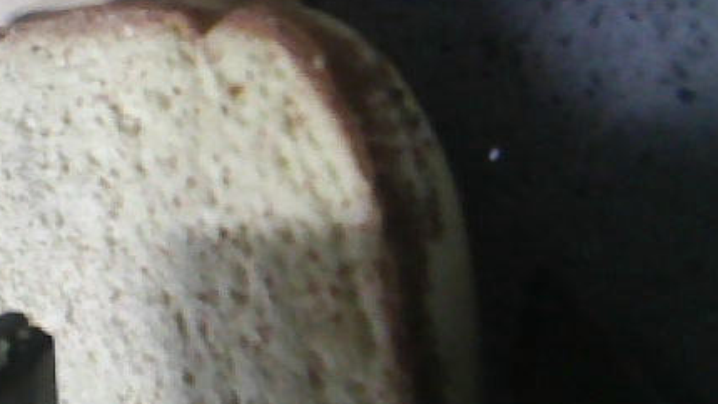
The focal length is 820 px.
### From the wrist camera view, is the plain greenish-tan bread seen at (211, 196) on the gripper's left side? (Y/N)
Y

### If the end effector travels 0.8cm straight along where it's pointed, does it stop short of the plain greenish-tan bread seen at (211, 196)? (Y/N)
Y

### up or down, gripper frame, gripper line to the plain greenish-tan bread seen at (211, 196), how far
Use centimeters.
1.8cm up

